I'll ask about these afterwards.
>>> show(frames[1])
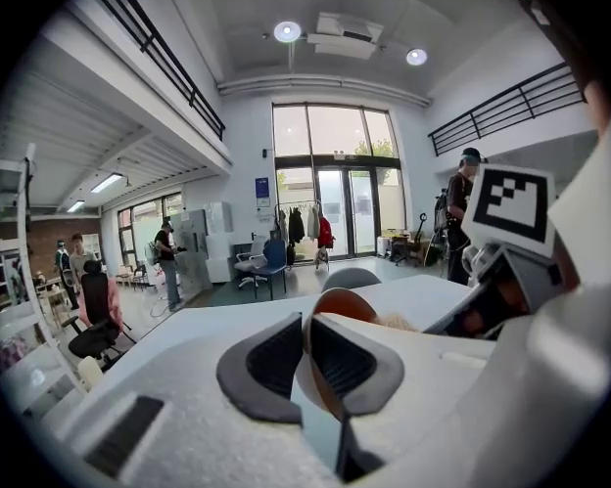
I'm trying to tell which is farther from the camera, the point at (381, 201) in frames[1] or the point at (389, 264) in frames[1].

point at (381, 201) in frames[1]

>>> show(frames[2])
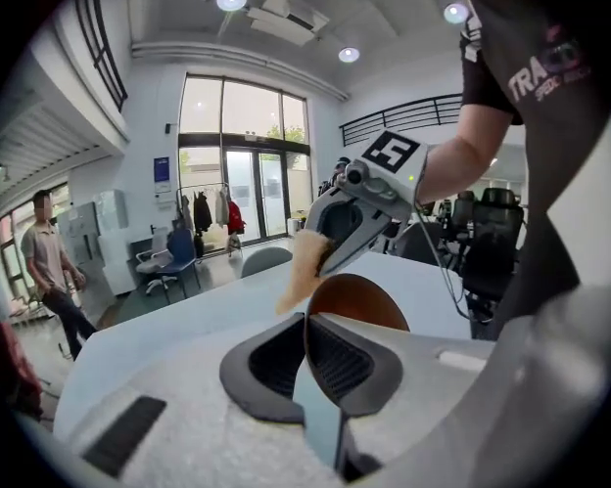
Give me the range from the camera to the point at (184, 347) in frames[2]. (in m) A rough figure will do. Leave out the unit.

0.2

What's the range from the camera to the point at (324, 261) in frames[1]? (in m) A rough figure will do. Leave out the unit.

3.2

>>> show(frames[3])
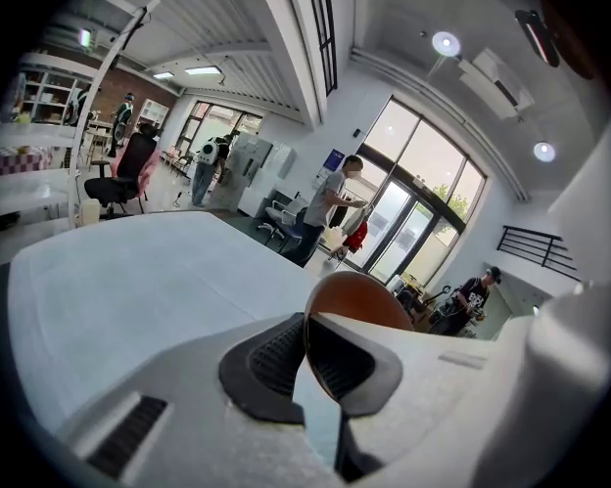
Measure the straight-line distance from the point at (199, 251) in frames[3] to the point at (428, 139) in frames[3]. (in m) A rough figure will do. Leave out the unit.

4.9

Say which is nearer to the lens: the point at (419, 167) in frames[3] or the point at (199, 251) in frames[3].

point at (199, 251) in frames[3]

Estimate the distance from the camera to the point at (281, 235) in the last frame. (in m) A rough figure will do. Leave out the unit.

2.8

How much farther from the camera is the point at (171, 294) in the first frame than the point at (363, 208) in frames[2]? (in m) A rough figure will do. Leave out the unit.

1.9

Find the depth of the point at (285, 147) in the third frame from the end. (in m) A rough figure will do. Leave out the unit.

3.3

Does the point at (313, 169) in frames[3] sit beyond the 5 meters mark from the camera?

nope

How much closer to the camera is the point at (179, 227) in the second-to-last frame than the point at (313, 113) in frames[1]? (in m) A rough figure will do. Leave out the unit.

1.1

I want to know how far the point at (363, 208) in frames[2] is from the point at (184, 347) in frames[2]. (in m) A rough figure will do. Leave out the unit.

0.4

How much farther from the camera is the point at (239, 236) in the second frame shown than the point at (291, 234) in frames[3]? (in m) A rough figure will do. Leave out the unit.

1.4

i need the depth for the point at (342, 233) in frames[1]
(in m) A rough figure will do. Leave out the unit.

3.7

